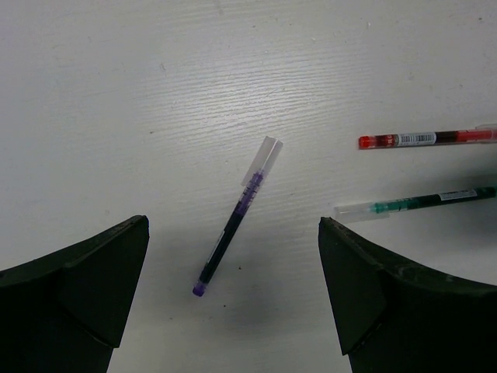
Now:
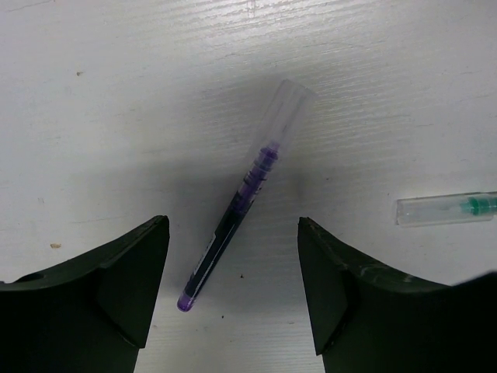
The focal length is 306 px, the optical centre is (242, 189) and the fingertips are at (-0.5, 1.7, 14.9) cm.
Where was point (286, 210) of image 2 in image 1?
[267, 216]
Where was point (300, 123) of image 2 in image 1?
[275, 160]
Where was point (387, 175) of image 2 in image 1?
[326, 191]
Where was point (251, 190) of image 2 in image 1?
[247, 198]
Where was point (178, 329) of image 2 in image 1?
[189, 320]
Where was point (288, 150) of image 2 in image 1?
[268, 176]
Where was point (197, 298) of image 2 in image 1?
[208, 285]
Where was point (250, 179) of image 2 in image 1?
[247, 191]
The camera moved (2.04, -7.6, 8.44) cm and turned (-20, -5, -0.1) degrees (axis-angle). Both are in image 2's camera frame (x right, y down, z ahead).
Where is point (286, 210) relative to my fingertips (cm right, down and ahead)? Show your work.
In image 1: (267, 216)
Lens distortion: small
With the camera's turn undone = (267, 216) rotated by (20, 5, 0.1) degrees = (296, 107)
Parallax in y = 107 - 210 = -103 px
Pixels from centre = 107 - 189 = -82 px
Depth = (focal length * move down - pixels from centre * move ahead) / parallax = (306 * (-7.6) - (-82) * 8.44) / (-103) = (-2325.6 - (-692.08)) / (-103) = -1633.52 / (-103) = 15.9 cm
Right of the camera = (x - centre x) * depth / focal length = (286 - 242) * 15.9 / 306 = 2.3 cm
Down from the camera = (y - centre y) * depth / focal length = (210 - 189) * 15.9 / 306 = 1.1 cm
Offset = (right, down, depth) - fingertips = (2.3, 1.1, 15.9) - (-0.5, 1.7, 14.9) = (2.8, -0.6, 1.0) cm
Between the fingers? maybe
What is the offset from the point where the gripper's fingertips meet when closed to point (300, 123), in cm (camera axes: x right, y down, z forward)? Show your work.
In image 1: (275, 160)
Lens distortion: small
With the camera's turn undone = (275, 160) rotated by (20, 5, 0.1) degrees = (308, 42)
Parallax in y = 42 - 123 = -81 px
Pixels from centre = 42 - 189 = -147 px
Depth = (focal length * move down - pixels from centre * move ahead) / parallax = (306 * (-7.6) - (-147) * 8.44) / (-81) = (-2325.6 - (-1240.68)) / (-81) = -1084.92 / (-81) = 13.4 cm
Right of the camera = (x - centre x) * depth / focal length = (300 - 242) * 13.4 / 306 = 2.5 cm
Down from the camera = (y - centre y) * depth / focal length = (123 - 189) * 13.4 / 306 = -2.9 cm
Offset = (right, down, depth) - fingertips = (2.5, -2.9, 13.4) - (-0.5, 1.7, 14.9) = (3.0, -4.6, -1.5) cm
Between the fingers? no
